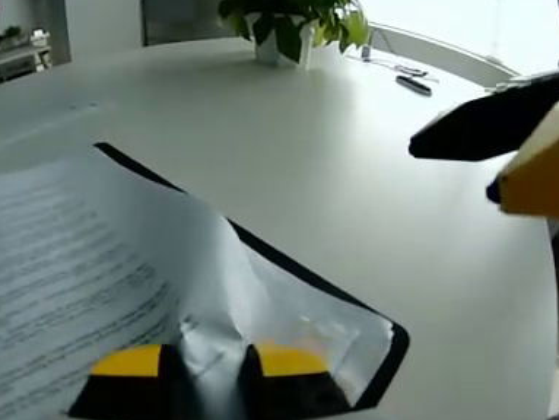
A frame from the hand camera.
- depth of point (396, 352)
- It's roughly 138mm from the lens.
- Say the depth of point (199, 397).
- 91mm.
- i need the depth for point (81, 75)
- 555mm.
- What's the as-the-crow-flies distance from point (199, 397) to point (317, 177)?
- About 207mm.
- How far off is point (97, 149) from whoever took this picture?
- It's about 255mm away.
- Tell me the distance between point (81, 75) and point (97, 149).
- approx 482mm
- What's the distance from my viewpoint to point (342, 296)?
- Its depth is about 164mm.
